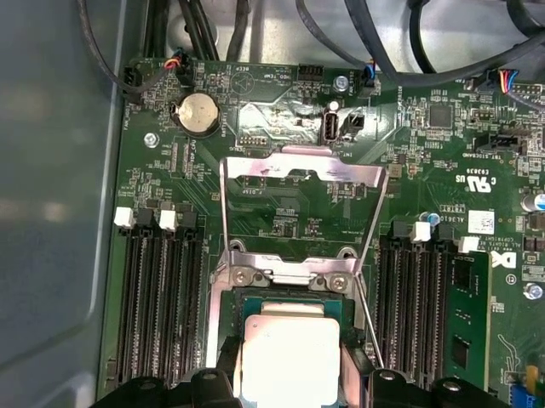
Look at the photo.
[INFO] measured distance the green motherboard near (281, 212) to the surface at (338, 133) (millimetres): 50
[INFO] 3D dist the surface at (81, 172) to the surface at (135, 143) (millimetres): 35
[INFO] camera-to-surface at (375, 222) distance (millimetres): 169
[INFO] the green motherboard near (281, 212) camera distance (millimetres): 169
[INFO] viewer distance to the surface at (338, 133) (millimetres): 172
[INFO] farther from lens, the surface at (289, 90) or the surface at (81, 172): surface at (289, 90)
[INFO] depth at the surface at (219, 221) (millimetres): 169
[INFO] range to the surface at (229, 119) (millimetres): 172
